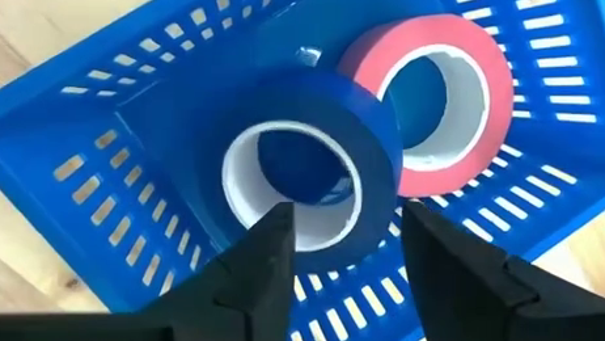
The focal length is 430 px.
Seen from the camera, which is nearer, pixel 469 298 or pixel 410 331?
pixel 469 298

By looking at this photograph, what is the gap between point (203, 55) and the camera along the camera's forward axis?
14.6cm

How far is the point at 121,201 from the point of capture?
5.11 inches

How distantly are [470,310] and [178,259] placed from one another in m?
0.10

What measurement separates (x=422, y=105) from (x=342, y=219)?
2.40 inches

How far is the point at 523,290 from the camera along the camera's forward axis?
2.60 inches

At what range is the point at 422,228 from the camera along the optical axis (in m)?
0.10

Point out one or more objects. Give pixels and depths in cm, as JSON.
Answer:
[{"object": "blue tape roll", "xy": [352, 134], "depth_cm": 11.4}, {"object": "blue basket", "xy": [58, 134], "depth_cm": 11.6}, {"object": "red tape roll", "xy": [477, 68], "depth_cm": 14.0}]

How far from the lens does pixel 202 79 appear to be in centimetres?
14.9

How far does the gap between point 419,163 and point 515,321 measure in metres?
0.10

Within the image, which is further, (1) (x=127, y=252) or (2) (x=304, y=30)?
(2) (x=304, y=30)

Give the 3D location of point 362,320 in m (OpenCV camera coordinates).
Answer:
(0.021, 0.052, 0.150)

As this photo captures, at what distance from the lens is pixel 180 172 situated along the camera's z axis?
156 millimetres

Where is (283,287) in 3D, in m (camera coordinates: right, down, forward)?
(-0.004, 0.023, 0.085)

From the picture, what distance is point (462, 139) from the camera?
15.4 cm

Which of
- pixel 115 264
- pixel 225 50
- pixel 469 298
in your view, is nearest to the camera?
pixel 469 298

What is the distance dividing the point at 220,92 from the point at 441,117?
8.6 centimetres

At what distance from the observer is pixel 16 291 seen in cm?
15.6
